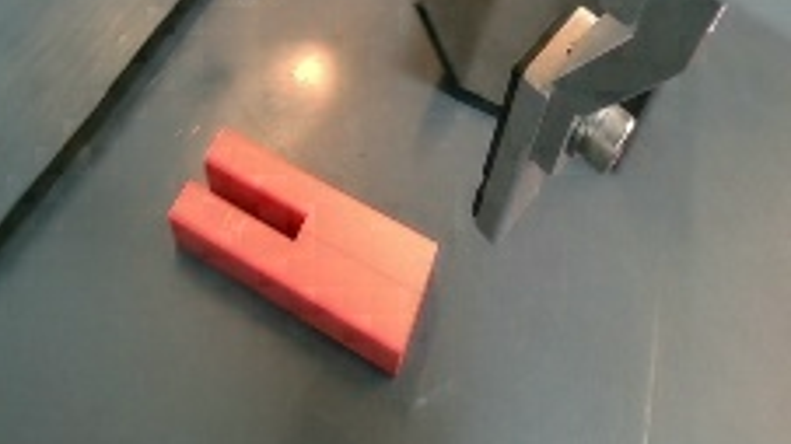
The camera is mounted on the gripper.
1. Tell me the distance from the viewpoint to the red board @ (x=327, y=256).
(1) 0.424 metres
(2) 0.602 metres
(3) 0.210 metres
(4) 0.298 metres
(3) 0.210 metres
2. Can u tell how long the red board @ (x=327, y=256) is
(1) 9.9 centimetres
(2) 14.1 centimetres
(1) 9.9 centimetres
